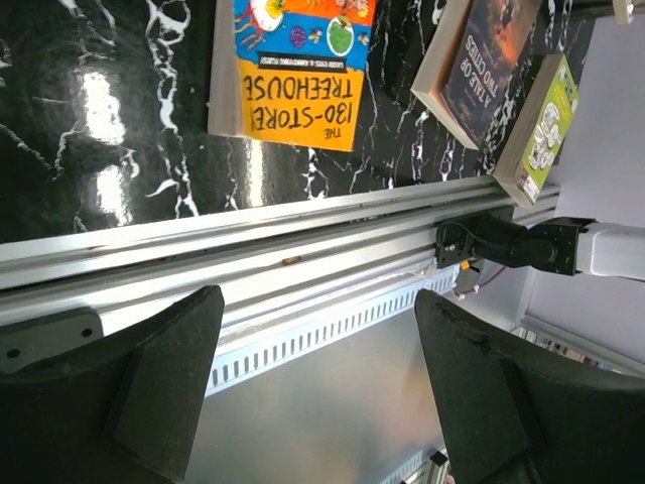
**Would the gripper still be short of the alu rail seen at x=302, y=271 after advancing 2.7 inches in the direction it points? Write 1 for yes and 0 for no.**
1

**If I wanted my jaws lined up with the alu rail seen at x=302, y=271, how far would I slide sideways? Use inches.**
Probably 0.8 inches to the left.

